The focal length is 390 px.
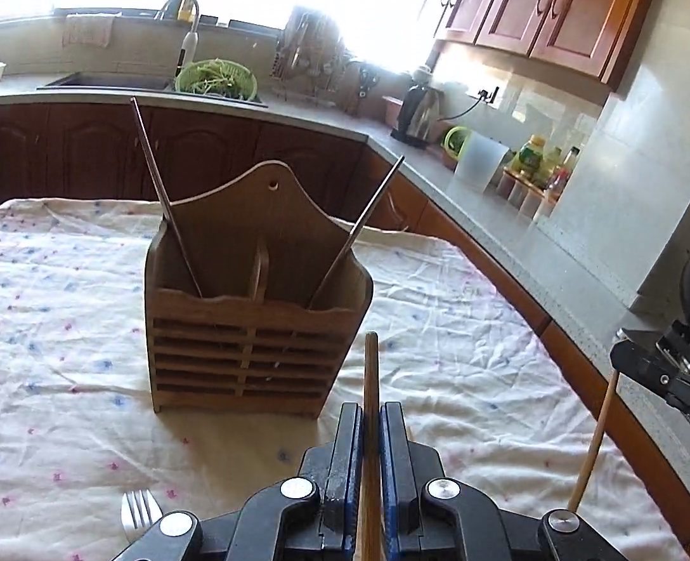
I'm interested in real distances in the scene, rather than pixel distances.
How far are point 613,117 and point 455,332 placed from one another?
777mm

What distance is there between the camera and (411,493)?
7.0 cm

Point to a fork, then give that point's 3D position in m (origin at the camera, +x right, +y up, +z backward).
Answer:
(140,508), at (-0.135, -0.142, -0.195)

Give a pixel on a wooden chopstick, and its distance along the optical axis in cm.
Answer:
[370, 508], 10.4 cm

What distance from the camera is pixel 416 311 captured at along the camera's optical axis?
50.9cm

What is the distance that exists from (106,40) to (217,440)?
1.687 metres

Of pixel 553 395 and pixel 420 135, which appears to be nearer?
pixel 553 395

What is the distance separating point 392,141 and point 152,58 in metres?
1.057

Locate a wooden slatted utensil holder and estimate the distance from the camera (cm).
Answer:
[253, 343], 25.2 cm

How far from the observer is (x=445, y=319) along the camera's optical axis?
0.514m

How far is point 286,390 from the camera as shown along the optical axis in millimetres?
288

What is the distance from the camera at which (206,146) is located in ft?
3.704

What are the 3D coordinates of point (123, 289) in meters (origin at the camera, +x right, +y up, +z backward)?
(-0.233, -0.005, -0.365)

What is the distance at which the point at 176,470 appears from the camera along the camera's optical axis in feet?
0.766

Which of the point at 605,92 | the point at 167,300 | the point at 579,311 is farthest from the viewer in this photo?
the point at 605,92

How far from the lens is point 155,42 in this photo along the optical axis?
125.5 centimetres

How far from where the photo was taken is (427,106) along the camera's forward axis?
1.318 metres

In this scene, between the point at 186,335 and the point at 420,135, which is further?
the point at 420,135

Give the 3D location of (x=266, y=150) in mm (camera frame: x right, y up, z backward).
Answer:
(-254, 422, -1201)

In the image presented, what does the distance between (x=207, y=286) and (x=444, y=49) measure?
2066mm
